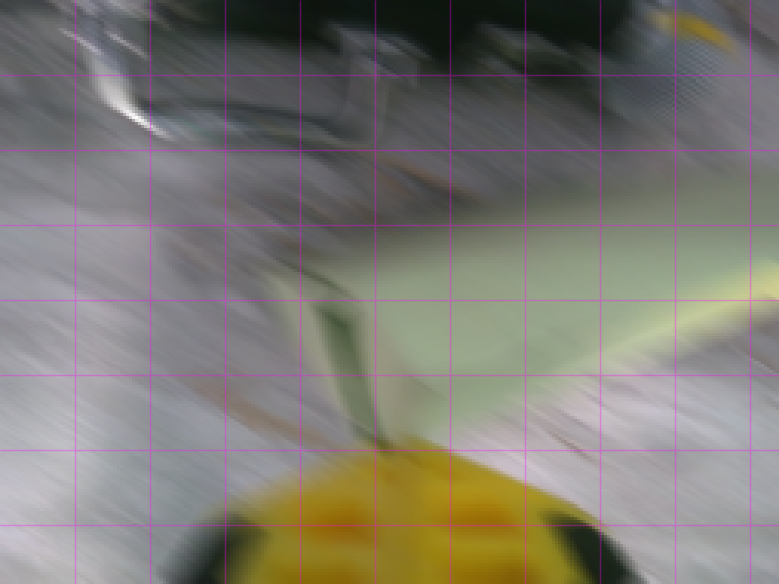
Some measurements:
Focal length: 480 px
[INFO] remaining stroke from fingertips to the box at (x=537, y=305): 1.3 cm
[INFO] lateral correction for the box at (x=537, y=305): Right
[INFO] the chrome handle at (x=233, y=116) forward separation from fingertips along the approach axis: 13.3 cm
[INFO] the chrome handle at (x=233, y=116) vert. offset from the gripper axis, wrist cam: Up: 5.3 cm
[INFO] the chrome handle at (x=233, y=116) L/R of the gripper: Left
